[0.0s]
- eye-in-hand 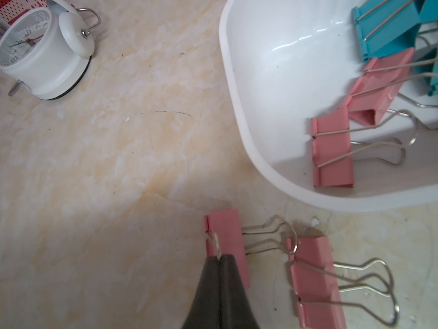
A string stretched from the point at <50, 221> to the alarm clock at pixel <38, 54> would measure 19.5 cm.
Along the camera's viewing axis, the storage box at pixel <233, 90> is 11.0 cm out.
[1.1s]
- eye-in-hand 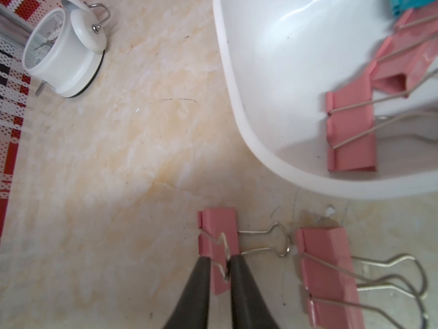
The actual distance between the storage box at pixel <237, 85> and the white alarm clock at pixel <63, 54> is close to 28.7 cm.
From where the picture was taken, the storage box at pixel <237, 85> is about 9.4 cm away.
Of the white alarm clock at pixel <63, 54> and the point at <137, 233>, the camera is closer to the point at <137, 233>.
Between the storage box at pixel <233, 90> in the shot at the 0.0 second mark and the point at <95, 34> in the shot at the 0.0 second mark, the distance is 31.6 cm.
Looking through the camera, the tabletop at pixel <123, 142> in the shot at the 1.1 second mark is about 22.4 cm away.
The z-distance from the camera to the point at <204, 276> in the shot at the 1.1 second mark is 8.0 cm.
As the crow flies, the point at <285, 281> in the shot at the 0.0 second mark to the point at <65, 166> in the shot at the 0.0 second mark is 27.6 cm.
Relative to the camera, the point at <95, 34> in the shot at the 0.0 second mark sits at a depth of 29.1 cm.
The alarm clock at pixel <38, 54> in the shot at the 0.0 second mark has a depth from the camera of 22.9 cm.
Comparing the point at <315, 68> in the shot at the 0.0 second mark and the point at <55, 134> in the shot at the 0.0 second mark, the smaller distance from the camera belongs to the point at <315, 68> in the shot at the 0.0 second mark.
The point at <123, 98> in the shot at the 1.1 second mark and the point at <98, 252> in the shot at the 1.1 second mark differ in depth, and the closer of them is the point at <98, 252> in the shot at the 1.1 second mark.
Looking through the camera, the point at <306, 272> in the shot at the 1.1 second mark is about 11.4 cm away.
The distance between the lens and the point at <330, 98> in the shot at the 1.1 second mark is 12.4 cm.
